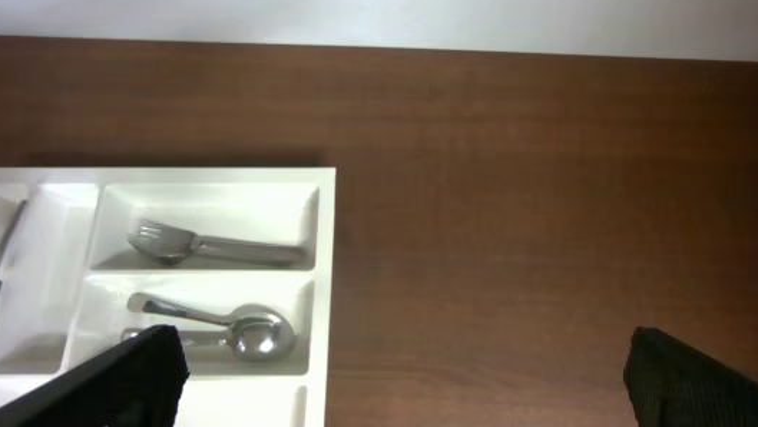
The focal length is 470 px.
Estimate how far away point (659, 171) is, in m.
0.583
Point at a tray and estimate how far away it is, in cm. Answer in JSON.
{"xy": [70, 272], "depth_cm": 53.0}
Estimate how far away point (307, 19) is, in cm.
60.0
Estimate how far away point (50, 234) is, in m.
0.531
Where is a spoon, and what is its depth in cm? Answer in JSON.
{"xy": [258, 336], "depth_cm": 49.8}
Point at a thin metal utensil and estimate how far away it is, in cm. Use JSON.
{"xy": [169, 244], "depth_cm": 53.3}
